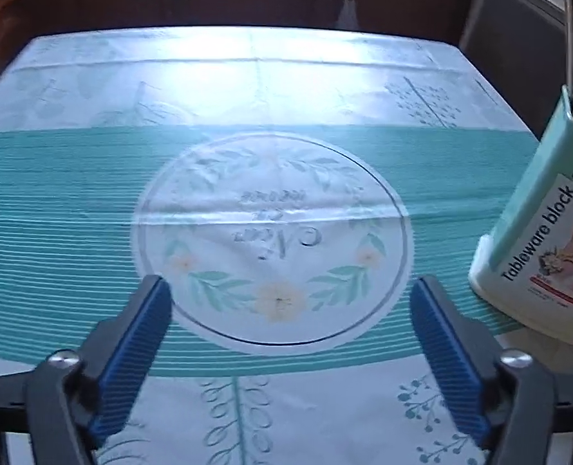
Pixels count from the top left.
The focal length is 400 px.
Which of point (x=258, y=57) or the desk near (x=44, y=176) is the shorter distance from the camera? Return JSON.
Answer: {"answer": "desk near (x=44, y=176)"}
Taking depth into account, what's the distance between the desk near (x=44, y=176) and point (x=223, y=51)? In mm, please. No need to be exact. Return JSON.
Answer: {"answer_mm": 291}
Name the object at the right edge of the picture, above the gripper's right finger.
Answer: a tableware block
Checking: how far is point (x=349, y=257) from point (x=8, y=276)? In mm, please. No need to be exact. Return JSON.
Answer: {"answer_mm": 267}
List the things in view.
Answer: patterned table covering, tableware block, gripper fingers
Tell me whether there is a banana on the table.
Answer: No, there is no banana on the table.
